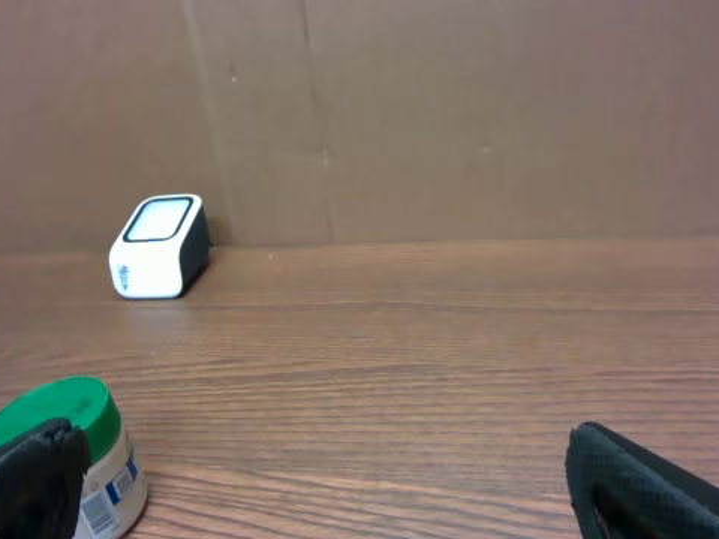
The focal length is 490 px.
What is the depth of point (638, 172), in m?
0.540
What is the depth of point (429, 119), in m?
0.563
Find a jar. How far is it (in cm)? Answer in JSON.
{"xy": [90, 412], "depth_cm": 26.4}
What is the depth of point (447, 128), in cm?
56.3
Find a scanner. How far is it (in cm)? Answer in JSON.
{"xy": [161, 246], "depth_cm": 55.2}
